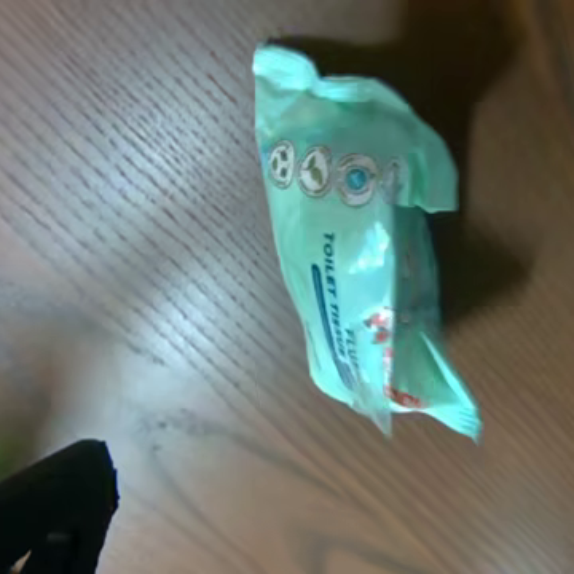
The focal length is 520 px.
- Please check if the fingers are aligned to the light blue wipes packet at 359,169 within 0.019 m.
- No
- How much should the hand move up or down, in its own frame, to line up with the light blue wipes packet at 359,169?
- 41 mm up
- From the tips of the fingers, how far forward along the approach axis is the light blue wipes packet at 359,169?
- 61 mm
